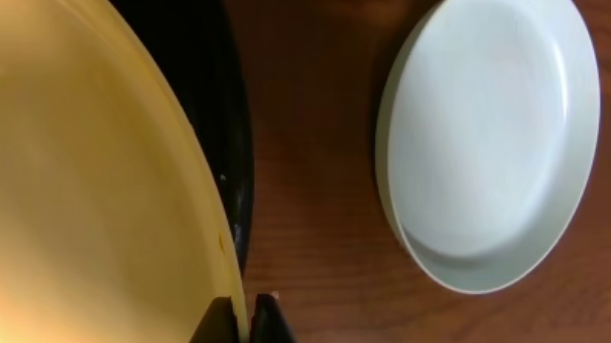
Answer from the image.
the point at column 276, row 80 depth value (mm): 230
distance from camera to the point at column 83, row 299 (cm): 12.5
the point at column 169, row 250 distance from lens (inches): 4.9
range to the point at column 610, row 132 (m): 0.403
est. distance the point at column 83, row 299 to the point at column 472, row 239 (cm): 25.8
